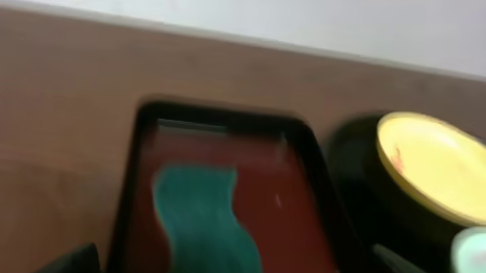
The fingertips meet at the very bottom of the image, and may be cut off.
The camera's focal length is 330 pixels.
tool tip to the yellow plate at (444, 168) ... 43cm.
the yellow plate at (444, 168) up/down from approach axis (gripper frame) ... Down by 15cm.
